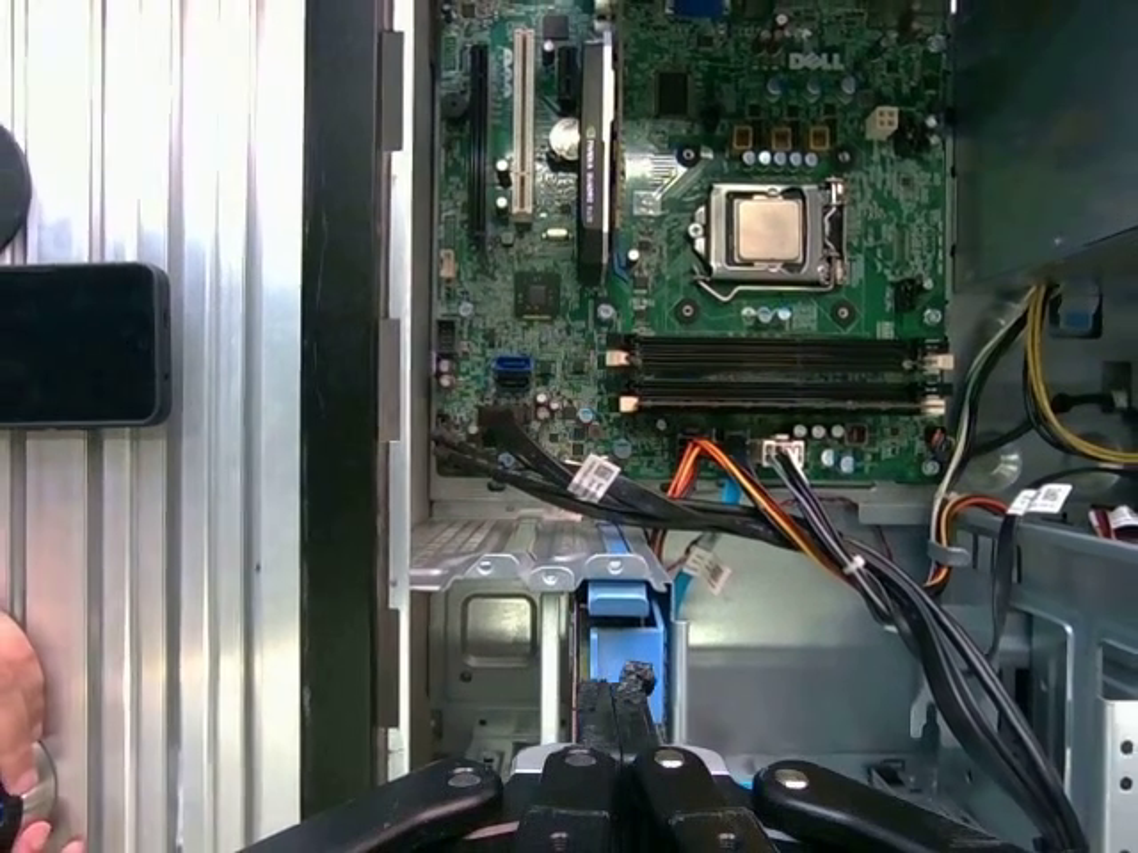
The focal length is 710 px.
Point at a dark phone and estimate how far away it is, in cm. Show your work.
Pixel: (80, 343)
Edges: (86, 263), (86, 429)
Span in the image = 429 − 263 = 166 px
True span ≈ 8.0 cm
Depth = focal length × true span ÷ span in the image = 710 × 8.0 ÷ 166 = 34.2 cm
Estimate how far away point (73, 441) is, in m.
0.350
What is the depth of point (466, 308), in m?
0.331
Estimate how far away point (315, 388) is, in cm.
17.7
